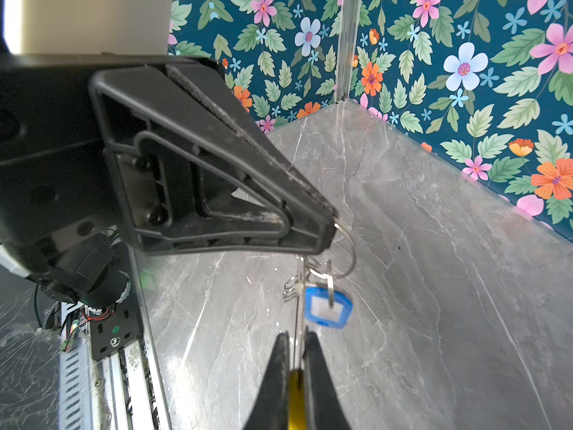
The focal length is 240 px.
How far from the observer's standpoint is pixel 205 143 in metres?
0.068

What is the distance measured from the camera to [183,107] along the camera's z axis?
2.85 inches

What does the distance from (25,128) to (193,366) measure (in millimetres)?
394

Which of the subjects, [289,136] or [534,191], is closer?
[534,191]

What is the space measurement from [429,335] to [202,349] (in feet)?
1.149

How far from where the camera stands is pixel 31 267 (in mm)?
85

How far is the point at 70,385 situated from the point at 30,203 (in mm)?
447

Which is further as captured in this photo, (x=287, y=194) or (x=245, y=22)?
(x=245, y=22)

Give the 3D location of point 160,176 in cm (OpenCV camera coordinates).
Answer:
(-4.4, -1.3, 8.7)

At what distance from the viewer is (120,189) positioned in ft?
0.278

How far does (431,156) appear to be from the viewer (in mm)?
603

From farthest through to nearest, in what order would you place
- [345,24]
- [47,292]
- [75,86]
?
[345,24]
[47,292]
[75,86]

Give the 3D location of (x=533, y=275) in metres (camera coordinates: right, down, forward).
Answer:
(0.433, 0.099, 0.408)

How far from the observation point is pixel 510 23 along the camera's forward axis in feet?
1.328

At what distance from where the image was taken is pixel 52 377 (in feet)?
1.242

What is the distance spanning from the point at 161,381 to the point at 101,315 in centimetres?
15.0

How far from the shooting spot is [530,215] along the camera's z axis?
1.621 ft
